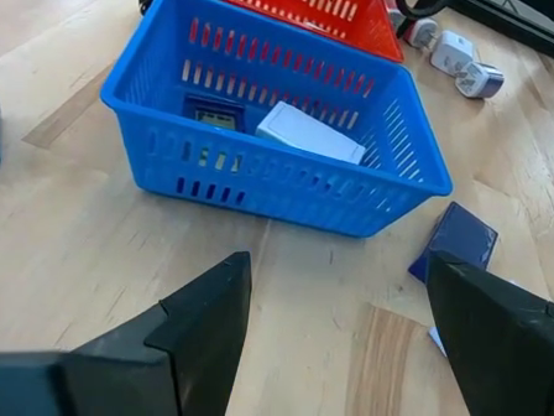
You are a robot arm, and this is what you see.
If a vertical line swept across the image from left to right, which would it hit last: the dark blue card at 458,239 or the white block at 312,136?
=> the dark blue card
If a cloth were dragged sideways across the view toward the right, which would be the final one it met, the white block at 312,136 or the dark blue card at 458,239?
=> the dark blue card
